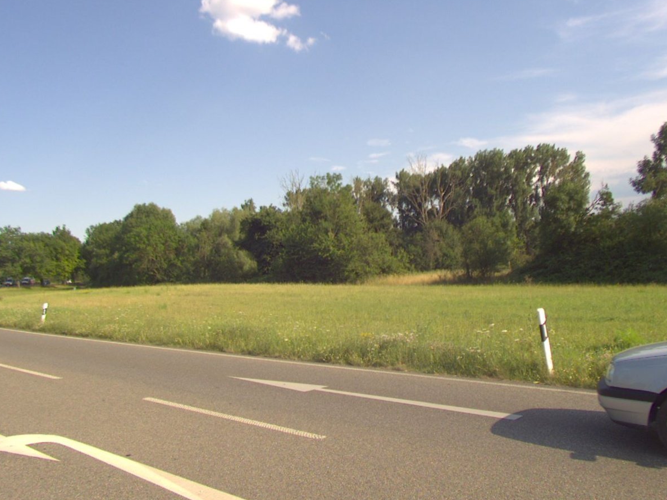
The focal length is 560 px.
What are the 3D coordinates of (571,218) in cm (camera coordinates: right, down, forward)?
(1805, -232, 4304)

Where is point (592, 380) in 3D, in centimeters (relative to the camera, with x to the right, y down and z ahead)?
(353, 174, 759)

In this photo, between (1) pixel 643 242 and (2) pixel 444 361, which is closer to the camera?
(2) pixel 444 361

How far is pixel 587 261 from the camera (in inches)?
1646

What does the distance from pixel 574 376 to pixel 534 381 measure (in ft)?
1.79

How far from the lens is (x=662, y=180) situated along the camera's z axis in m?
39.4

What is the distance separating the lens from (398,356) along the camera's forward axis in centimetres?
1013

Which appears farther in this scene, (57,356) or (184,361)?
(57,356)

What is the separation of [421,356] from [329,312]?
466 inches

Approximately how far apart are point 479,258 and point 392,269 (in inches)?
792

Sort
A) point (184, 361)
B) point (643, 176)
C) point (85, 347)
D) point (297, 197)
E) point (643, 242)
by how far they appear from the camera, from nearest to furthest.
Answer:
1. point (184, 361)
2. point (85, 347)
3. point (643, 242)
4. point (643, 176)
5. point (297, 197)

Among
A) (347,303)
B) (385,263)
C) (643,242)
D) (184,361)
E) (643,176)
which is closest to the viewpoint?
(184,361)

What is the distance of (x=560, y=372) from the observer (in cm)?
836

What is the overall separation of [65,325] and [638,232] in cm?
3598

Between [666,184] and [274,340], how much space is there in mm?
36594

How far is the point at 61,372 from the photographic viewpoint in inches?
401

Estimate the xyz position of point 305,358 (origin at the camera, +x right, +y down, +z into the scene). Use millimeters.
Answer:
(-566, 2154, 11345)

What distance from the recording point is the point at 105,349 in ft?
47.2

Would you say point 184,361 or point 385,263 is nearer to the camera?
point 184,361

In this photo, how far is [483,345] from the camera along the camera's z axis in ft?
35.2

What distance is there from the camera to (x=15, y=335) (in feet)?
66.9

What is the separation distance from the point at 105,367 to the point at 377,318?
31.2ft

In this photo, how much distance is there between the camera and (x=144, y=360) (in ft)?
38.9
